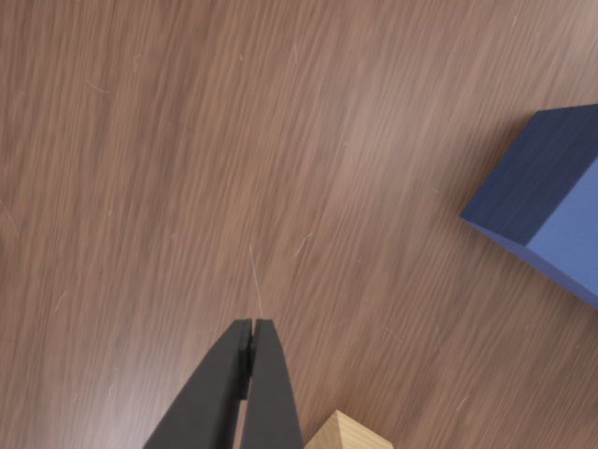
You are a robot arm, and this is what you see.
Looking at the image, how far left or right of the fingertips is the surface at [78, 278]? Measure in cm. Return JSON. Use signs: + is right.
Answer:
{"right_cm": -8.4}
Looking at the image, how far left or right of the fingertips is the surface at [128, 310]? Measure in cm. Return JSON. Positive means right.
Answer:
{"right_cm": -6.3}
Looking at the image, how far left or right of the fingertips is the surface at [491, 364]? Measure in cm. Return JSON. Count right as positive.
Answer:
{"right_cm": 10.7}
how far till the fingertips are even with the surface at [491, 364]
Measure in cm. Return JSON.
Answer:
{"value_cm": 5.7}
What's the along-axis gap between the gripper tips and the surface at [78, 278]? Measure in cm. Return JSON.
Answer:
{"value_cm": 5.8}
